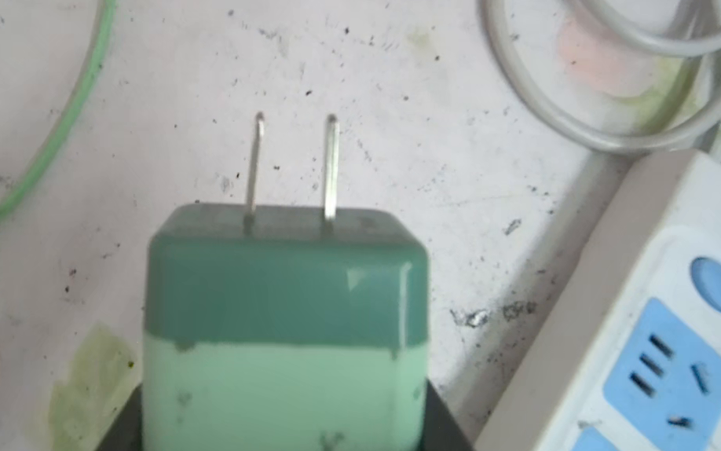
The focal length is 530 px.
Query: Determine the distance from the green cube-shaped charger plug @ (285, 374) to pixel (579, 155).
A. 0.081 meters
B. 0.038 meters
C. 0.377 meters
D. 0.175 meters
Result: D.
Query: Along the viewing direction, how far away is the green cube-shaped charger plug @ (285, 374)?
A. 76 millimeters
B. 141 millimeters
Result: A.
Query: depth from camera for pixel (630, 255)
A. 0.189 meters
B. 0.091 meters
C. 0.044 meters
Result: A.
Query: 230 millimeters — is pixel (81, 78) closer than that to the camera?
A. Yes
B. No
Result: A.
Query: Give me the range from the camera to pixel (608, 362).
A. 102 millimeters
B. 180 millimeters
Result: B.
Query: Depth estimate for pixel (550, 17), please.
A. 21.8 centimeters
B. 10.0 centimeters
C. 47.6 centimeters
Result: A.
